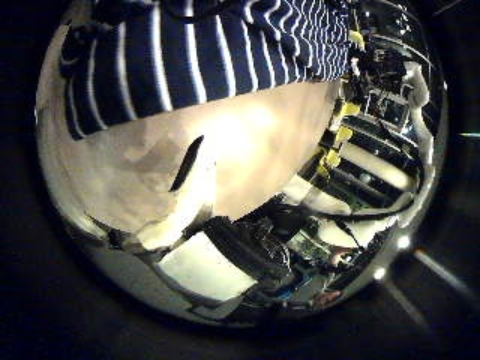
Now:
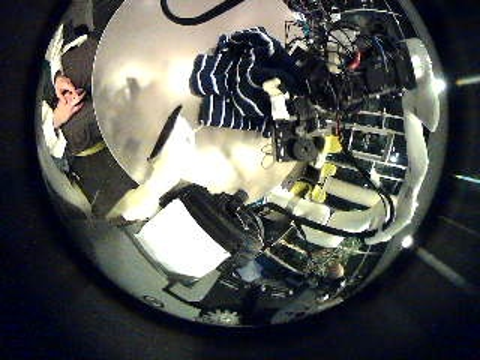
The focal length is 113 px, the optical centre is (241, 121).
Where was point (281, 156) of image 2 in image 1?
moved
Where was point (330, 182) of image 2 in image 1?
[345, 146]
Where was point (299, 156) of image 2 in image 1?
moved
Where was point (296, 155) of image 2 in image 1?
moved
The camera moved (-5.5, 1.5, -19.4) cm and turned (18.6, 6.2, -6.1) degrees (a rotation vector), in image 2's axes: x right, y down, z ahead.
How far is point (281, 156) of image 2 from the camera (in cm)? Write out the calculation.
Match in image 1: it moved, so can't triangulate
Depth by eye ≈ 15.7 cm
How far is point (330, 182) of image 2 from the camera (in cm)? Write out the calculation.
Match in image 1: (345, 146)
Lens distortion: too large to triangulate
Depth by eye ≈ 275.6 cm
